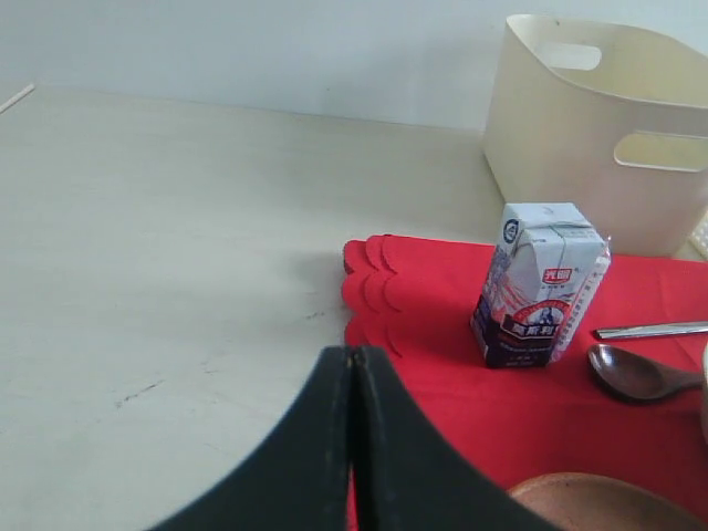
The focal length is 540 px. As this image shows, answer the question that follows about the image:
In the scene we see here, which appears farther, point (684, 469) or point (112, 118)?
point (112, 118)

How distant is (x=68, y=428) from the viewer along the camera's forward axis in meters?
0.30

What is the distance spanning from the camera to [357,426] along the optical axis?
9.8cm

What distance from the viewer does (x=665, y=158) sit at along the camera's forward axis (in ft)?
1.75

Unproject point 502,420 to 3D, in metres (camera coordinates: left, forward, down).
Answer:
(-0.088, 0.318, 0.104)

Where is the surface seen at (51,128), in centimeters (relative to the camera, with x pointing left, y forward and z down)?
(32.1, 58.7, -12.0)

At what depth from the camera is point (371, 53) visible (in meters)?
0.64

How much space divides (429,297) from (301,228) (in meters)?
0.14

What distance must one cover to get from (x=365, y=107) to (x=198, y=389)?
0.44m

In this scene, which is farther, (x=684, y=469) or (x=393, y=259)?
(x=393, y=259)

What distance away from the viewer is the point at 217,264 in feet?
1.40

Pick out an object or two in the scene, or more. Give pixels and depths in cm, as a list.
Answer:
- spoon [636, 375]: 35.2 cm
- wooden plate [603, 503]: 27.7 cm
- milk carton [541, 282]: 30.3 cm

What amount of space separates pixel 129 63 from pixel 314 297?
427 mm

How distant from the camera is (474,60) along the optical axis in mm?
635

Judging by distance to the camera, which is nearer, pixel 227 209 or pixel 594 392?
pixel 594 392

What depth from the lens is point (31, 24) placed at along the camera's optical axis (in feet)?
2.08

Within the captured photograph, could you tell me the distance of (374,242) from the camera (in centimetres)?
44.4

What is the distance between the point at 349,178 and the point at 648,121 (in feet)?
0.90
